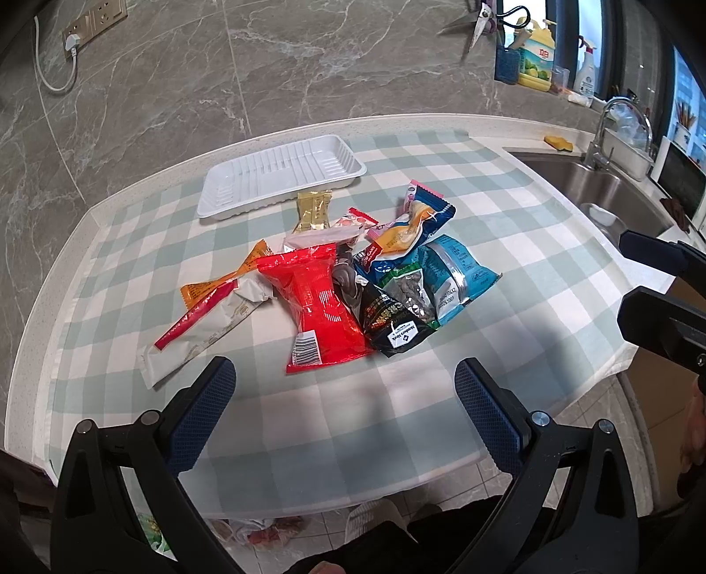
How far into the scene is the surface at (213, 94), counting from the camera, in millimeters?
399 millimeters

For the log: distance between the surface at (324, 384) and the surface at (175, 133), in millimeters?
564 millimeters

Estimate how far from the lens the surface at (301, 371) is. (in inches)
9.3 inches

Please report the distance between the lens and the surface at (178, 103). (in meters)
0.386 meters

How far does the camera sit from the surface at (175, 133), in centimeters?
42.9 centimeters

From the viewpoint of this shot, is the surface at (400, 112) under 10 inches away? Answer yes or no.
no

